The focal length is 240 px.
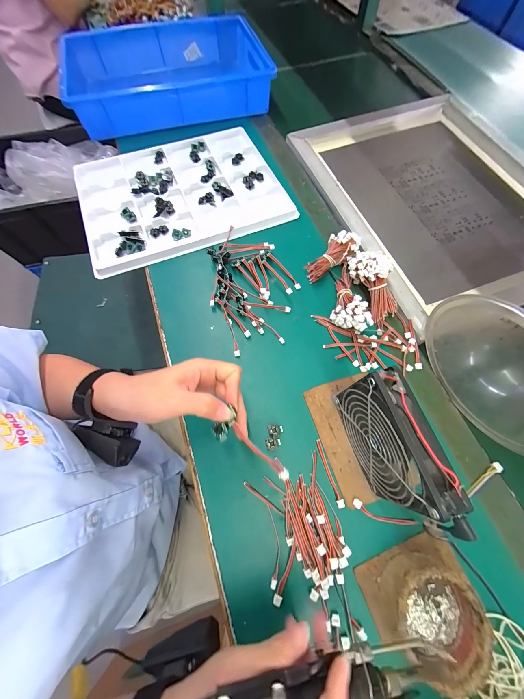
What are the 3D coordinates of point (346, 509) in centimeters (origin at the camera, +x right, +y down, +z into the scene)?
(9.7, 18.3, 27.9)

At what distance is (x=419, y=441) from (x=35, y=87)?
1.520 metres

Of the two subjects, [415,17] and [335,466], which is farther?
[415,17]

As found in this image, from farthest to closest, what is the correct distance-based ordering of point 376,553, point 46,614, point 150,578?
1. point 150,578
2. point 376,553
3. point 46,614

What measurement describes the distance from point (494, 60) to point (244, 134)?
924 millimetres

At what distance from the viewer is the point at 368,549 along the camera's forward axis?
268 millimetres

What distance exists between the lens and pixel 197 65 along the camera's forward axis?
663 millimetres

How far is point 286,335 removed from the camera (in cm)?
36.5

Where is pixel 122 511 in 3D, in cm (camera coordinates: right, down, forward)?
(-14.5, 16.9, 25.4)

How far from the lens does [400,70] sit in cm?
69.2

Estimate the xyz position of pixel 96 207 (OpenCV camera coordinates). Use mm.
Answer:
(-305, -262, 449)

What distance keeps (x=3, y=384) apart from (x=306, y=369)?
0.344 m

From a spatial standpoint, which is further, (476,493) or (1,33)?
(1,33)

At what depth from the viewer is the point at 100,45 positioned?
2.000ft

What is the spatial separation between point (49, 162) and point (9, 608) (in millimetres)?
1150

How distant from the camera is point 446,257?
43.7 centimetres

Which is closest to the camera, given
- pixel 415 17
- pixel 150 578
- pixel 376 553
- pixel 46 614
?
pixel 46 614

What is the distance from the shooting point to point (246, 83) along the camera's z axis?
49.4 centimetres

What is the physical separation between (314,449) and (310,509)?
0.064 m

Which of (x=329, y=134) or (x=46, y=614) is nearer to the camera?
(x=46, y=614)

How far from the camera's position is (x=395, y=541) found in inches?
10.69

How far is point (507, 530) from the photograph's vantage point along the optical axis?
0.272 meters

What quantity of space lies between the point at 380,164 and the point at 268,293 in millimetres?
416
